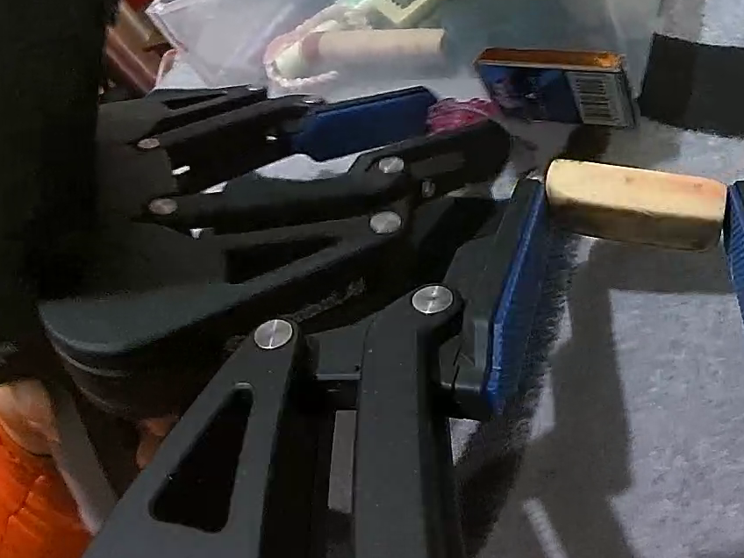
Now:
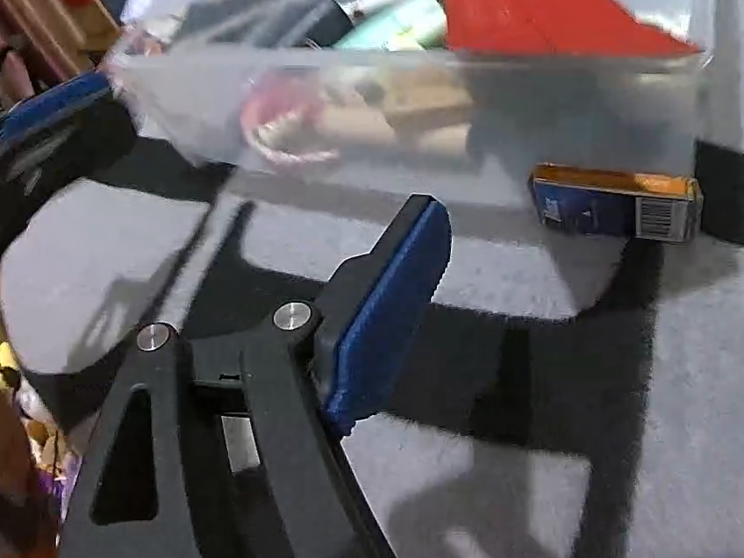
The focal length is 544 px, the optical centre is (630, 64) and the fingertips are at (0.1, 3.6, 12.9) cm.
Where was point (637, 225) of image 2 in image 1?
[579, 108]
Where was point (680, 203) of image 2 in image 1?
[609, 76]
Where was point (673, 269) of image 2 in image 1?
[615, 152]
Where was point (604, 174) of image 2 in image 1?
[539, 52]
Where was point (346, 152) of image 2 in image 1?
[346, 70]
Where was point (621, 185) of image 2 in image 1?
[552, 60]
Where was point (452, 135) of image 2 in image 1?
[430, 41]
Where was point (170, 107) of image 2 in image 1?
[208, 57]
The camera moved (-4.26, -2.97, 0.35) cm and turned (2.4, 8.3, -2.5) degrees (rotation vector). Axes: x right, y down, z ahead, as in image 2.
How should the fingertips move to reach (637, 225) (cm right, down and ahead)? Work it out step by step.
In image 1: (579, 108)
Lens distortion: small
Without the rotation = (579, 108) rotated by (-2.4, -8.3, 2.5) degrees = (495, 128)
Disparity in x = 495 - 637 = -142 px
Pixels from centre = 495 - 630 = -135 px
Depth = (focal length * move right - pixels from centre * move ahead) / disparity = (544 * (-4.26) - (-135) * 0.35) / (-142) = (-2317.44 - (-47.25)) / (-142) = -2270.19 / (-142) = 16.0 cm
Right of the camera ~ 0.2 cm
Down from the camera ~ 4.9 cm
From the fingertips = (right, down, depth) - fingertips = (0.2, 4.9, 16.0) - (0.1, 3.6, 12.9) = (0.1, 1.3, 3.1) cm
Between the fingers? no
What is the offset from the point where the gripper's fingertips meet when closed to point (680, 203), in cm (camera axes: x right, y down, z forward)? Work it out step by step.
In image 1: (609, 76)
Lens distortion: small
Without the rotation = (609, 76) rotated by (-2.4, -8.3, 2.5) degrees = (528, 97)
Disparity in x = 528 - 680 = -152 px
Pixels from centre = 528 - 630 = -102 px
Depth = (focal length * move right - pixels from centre * move ahead) / disparity = (544 * (-4.26) - (-102) * 0.35) / (-152) = (-2317.44 - (-35.7)) / (-152) = -2281.74 / (-152) = 15.0 cm
Right of the camera = (x - centre x) * depth / focal length = (680 - 630) * 15.0 / 544 = 1.4 cm
Down from the camera = (y - centre y) * depth / focal length = (203 - 64) * 15.0 / 544 = 3.8 cm
From the fingertips = (right, down, depth) - fingertips = (1.4, 3.8, 15.0) - (0.1, 3.6, 12.9) = (1.3, 0.2, 2.1) cm
Between the fingers? no
